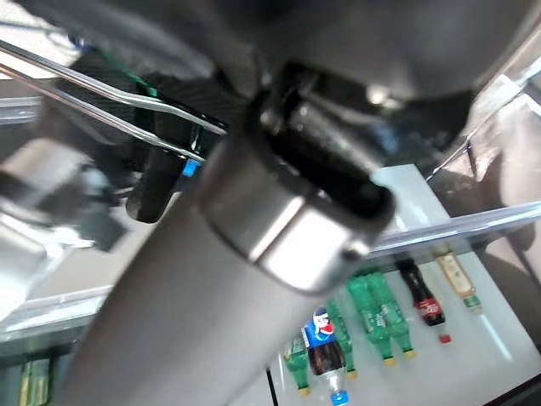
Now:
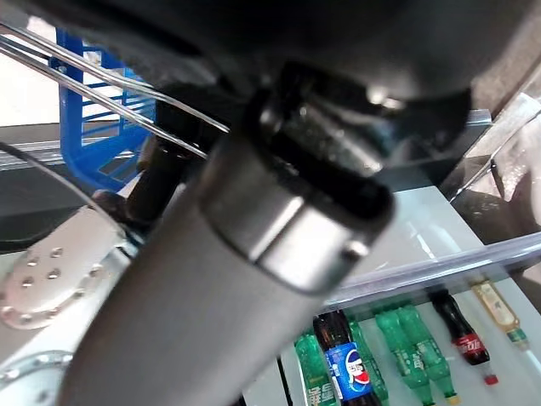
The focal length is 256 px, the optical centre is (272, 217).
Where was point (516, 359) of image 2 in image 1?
[470, 322]
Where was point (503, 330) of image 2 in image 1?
[460, 296]
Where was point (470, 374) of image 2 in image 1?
[427, 333]
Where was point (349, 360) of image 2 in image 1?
[316, 314]
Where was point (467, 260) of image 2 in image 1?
[432, 231]
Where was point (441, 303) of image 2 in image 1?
[406, 271]
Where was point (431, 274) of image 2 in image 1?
[398, 242]
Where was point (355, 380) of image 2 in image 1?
[320, 331]
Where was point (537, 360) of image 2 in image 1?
[489, 323]
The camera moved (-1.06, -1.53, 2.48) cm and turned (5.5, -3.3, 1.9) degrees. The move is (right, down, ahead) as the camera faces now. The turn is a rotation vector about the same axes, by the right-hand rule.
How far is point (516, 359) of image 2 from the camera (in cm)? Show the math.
Match in image 1: (470, 322)
Lens distortion: too large to triangulate
Depth by eye ≈ 66.6 cm
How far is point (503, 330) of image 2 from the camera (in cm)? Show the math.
Match in image 1: (460, 296)
Lens distortion: small
Without the rotation = (460, 296) rotated by (-5.5, 3.3, -1.9) degrees = (494, 321)
Parallax in x = 494 - 503 = -9 px, too small to triangulate
Depth by eye ≈ 69.8 cm
